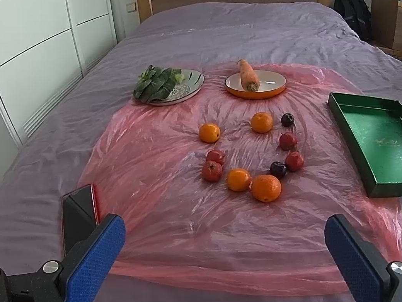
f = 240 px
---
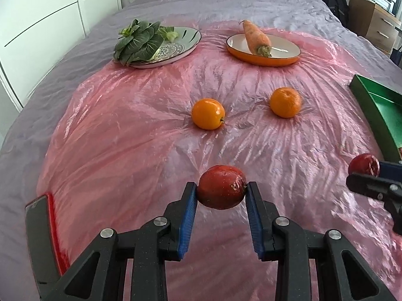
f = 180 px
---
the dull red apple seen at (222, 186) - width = 30 mm.
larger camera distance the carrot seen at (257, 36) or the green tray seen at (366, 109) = The carrot.
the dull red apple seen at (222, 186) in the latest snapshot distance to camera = 106 mm.
